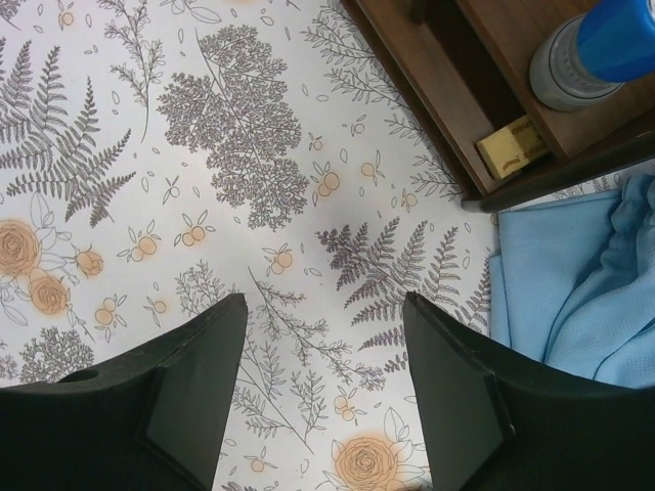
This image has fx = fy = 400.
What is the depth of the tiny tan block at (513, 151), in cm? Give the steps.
Real size ≈ 2.1 cm
Opposite edges: (501, 129), (522, 167)
Size in pixels = √((522 − 501)² + (167 − 129)²) = 43 px
Depth = focal length × real size / size in pixels = 400 × 2.1 / 43 = 19.5 cm
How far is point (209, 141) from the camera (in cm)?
26.2
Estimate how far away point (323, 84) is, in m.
0.25
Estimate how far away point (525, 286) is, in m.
0.24
